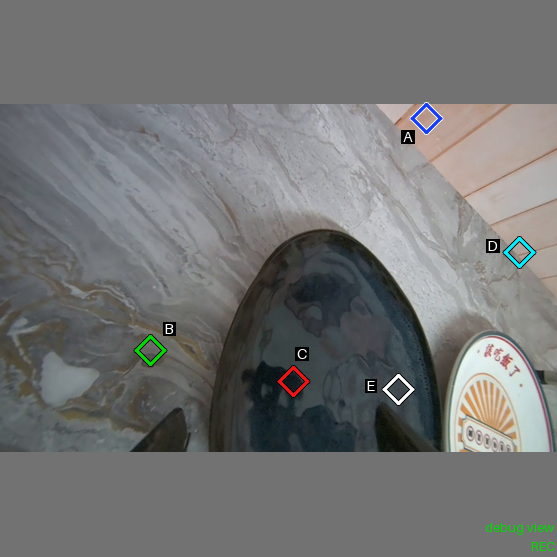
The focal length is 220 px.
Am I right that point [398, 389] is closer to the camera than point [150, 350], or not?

No.

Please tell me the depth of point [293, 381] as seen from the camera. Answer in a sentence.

I'd say 12.5 centimeters.

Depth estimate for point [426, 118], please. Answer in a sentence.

The camera is 25.5 centimeters from point [426, 118].

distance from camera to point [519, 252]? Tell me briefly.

Estimated at 33.3 centimeters.

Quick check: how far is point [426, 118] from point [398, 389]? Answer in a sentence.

My estimate is 27.1 centimeters.

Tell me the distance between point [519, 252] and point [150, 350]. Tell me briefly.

Somewhere around 48.5 centimeters.

